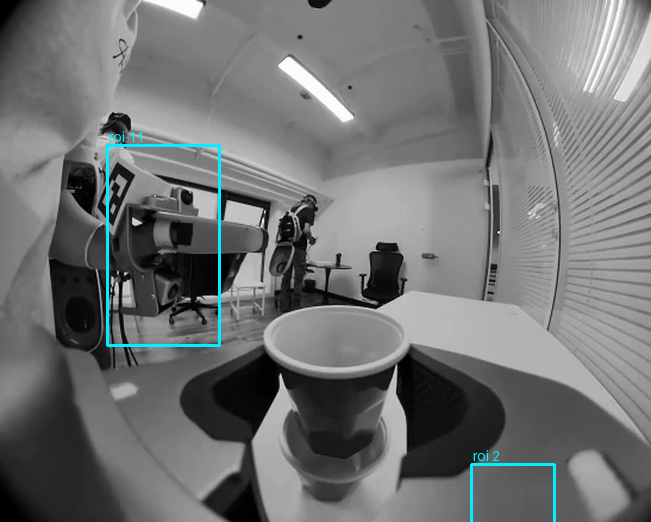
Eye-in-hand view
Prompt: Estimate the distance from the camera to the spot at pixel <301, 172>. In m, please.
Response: 3.6

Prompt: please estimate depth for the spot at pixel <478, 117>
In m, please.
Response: 1.6

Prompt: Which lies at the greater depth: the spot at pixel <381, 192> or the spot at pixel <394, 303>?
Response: spot at pixel <381, 192>

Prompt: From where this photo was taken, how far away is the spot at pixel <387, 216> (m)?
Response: 3.0

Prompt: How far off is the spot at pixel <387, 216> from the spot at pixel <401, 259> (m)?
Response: 0.8

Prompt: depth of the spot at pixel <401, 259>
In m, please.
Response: 2.6

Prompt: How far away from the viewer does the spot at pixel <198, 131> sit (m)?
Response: 2.1

